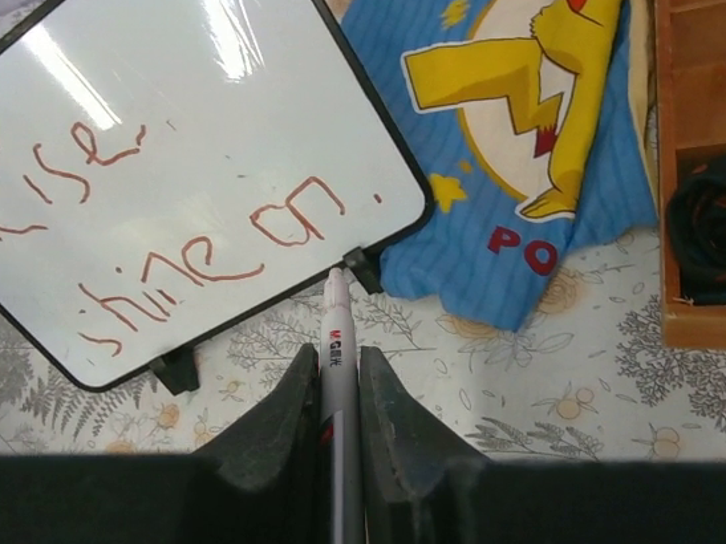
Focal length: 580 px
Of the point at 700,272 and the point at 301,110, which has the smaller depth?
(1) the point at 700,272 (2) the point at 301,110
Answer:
(1) the point at 700,272
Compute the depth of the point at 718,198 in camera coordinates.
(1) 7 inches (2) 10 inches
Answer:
(2) 10 inches
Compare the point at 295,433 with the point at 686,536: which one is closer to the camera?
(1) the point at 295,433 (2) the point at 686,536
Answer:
(2) the point at 686,536
